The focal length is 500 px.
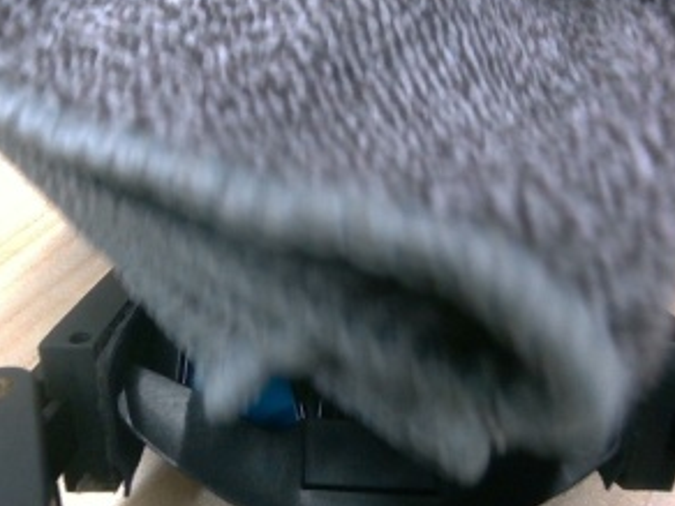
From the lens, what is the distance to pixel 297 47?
0.068 meters

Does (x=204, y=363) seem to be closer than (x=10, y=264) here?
Yes

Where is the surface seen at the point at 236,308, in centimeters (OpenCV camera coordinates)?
(-1.3, 0.7, 6.2)

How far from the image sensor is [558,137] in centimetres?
6.8

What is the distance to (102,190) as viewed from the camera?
0.192 feet

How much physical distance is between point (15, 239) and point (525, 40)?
0.114 m

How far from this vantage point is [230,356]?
2.51 inches

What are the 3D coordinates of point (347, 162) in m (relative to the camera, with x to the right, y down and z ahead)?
(0.001, -0.011, 0.060)

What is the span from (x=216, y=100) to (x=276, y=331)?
3.0 cm

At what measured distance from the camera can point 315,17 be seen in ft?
0.232

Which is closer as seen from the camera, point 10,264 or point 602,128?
point 602,128

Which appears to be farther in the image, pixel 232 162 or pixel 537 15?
pixel 537 15

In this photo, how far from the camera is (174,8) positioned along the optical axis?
0.228ft

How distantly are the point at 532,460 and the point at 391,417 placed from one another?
18mm

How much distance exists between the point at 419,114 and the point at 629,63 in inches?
1.40

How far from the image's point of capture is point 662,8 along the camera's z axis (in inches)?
3.51

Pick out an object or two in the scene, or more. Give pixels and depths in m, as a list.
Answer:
- cloth [366,167]: 0.060 m

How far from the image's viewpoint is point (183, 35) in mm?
67
